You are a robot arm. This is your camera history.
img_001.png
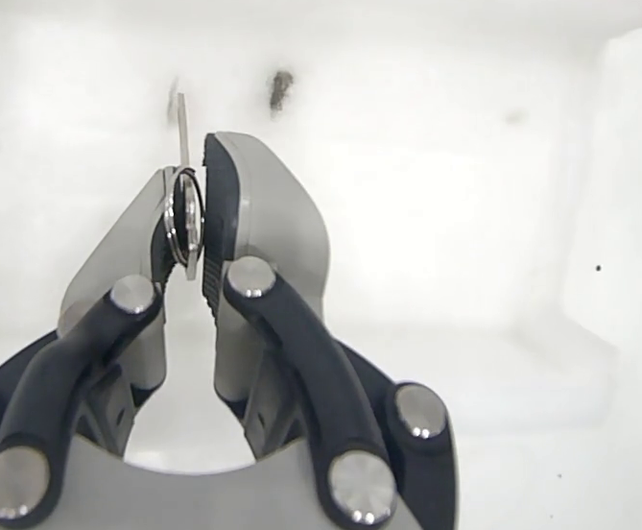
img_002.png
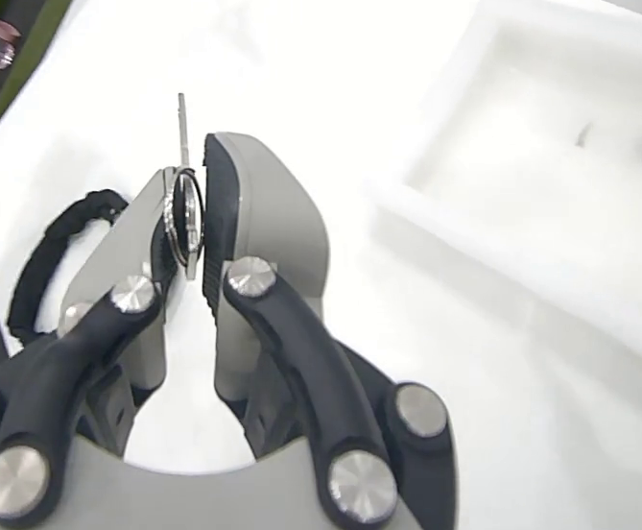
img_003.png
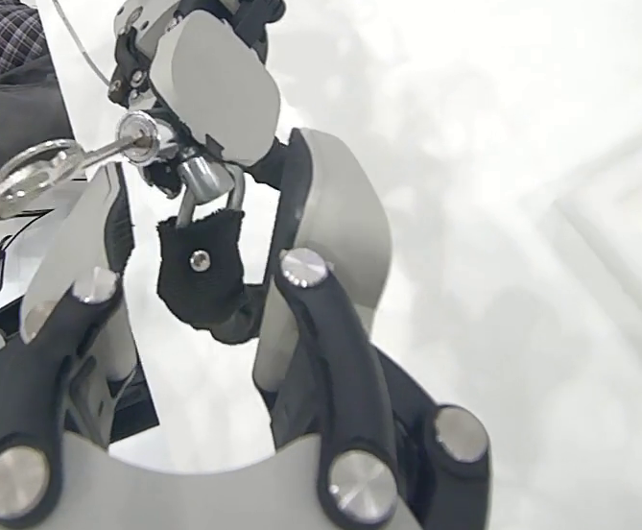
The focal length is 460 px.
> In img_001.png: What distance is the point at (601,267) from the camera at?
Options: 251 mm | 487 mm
251 mm
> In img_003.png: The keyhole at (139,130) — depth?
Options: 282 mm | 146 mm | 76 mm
146 mm
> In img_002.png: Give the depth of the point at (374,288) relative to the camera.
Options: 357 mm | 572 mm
357 mm
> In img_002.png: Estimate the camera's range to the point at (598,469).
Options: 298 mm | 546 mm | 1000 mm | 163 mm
298 mm
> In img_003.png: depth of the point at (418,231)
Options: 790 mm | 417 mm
417 mm
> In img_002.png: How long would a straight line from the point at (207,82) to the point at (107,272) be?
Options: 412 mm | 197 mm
412 mm
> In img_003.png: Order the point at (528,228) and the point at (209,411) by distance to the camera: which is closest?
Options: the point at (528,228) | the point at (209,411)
the point at (528,228)
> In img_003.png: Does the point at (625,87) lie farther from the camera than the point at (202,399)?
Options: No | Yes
No
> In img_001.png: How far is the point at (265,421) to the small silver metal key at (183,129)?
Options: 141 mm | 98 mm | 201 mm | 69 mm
98 mm
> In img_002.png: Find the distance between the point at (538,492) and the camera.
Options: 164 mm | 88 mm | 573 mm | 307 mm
307 mm
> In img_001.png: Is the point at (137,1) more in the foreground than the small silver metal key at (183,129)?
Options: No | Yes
Yes
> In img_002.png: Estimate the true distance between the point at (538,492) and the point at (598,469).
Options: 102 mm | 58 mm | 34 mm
34 mm
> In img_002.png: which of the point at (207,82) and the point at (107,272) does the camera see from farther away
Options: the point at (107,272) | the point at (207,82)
the point at (207,82)
